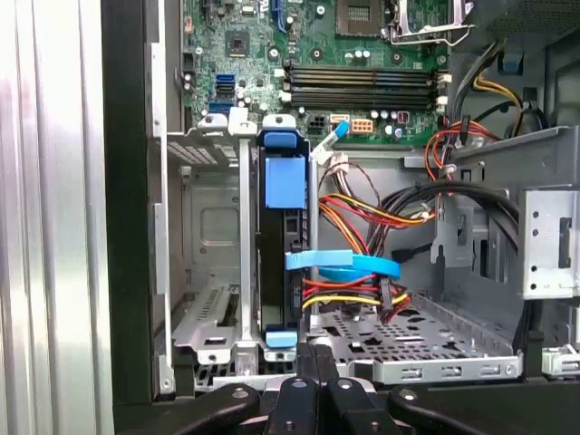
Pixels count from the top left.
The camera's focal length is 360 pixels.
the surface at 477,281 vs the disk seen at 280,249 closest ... The disk seen at 280,249.
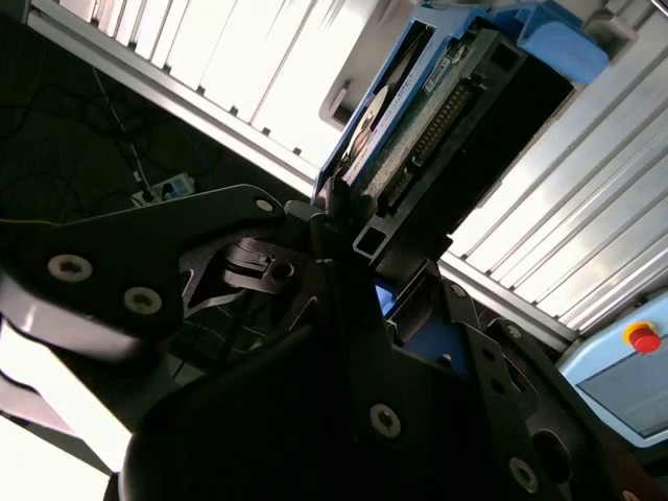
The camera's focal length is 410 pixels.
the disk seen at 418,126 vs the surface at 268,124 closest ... The disk seen at 418,126.
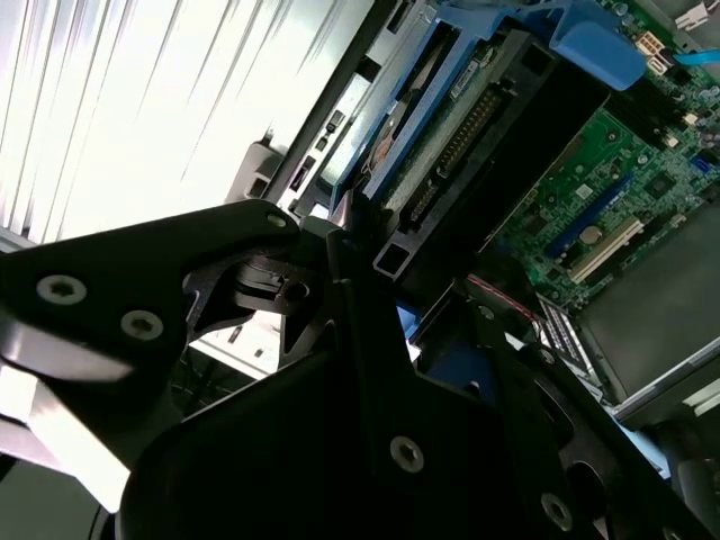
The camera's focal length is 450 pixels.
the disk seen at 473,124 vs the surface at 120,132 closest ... The disk seen at 473,124.
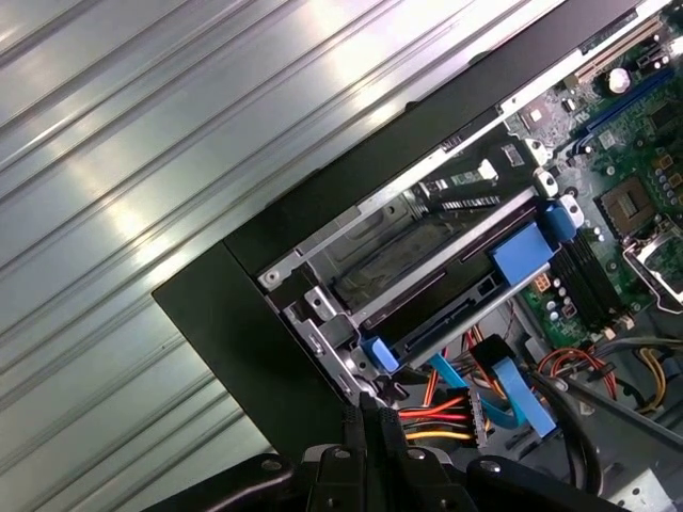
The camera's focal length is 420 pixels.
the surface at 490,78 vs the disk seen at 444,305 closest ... The surface at 490,78.
